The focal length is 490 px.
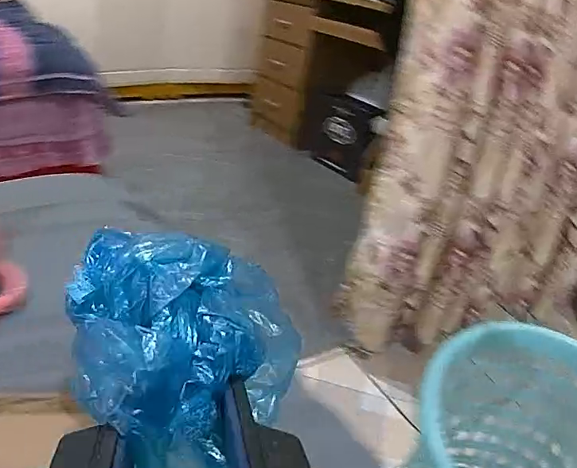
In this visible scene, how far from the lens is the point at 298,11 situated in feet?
6.629

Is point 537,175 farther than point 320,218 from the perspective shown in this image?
No

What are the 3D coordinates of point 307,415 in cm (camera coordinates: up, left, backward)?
(-11.0, -1.5, -28.7)

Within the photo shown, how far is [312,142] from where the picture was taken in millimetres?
2202

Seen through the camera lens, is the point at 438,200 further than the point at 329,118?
No

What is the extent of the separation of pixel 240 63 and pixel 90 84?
1.891 m

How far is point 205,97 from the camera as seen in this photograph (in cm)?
281.8

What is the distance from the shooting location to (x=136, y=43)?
2438 millimetres

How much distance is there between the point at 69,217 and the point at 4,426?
0.233 meters

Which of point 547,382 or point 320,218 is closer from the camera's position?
point 547,382

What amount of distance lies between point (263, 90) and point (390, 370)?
66.02 inches

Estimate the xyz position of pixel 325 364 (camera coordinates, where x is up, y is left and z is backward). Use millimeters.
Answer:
(-283, -87, -1059)

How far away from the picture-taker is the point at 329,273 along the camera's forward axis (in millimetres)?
1388

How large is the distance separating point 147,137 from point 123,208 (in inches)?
69.63

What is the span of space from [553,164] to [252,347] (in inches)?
45.46

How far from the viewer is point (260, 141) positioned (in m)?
2.277

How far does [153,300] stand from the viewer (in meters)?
0.119

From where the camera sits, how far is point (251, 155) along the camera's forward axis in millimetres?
2103

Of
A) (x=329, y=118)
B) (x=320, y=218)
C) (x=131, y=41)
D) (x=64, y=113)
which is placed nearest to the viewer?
(x=64, y=113)

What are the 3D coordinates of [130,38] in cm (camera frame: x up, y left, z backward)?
(107.2, 79.7, -240.6)

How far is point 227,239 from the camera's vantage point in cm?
145.5

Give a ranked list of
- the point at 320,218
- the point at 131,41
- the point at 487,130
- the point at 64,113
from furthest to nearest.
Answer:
the point at 131,41, the point at 320,218, the point at 64,113, the point at 487,130

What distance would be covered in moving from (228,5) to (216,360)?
9.440ft
